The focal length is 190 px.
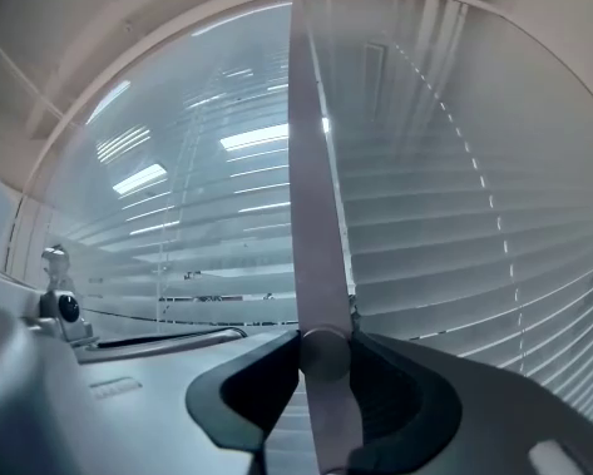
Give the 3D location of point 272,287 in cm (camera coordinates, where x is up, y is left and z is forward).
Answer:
(-4.2, 2.0, 15.7)

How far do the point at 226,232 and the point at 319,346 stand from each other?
13.6 cm

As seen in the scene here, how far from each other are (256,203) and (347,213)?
0.292ft

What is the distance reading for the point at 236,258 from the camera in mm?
173

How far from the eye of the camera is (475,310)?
10.7 centimetres

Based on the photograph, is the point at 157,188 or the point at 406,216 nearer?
the point at 406,216

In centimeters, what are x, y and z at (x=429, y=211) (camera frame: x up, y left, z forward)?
(2.3, -11.4, 13.9)

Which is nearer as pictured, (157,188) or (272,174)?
(272,174)

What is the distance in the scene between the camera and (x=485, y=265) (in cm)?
11.4

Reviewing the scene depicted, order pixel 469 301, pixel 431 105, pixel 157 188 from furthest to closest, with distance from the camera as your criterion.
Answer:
pixel 157 188 → pixel 431 105 → pixel 469 301

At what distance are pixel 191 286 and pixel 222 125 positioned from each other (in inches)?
8.16

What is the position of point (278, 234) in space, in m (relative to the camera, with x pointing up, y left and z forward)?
(0.002, 0.016, 0.169)

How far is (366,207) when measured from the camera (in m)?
0.15

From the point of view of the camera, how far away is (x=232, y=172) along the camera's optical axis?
0.20m

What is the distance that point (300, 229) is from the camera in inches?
4.67

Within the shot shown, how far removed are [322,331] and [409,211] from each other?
0.394 feet

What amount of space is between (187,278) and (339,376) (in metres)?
0.16

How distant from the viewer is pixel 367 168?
0.16 meters

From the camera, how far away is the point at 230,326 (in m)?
0.15

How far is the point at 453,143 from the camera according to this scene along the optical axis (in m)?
0.15

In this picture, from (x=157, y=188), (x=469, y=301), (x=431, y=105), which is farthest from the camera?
(x=157, y=188)

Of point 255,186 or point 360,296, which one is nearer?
point 360,296

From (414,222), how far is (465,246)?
0.05 metres
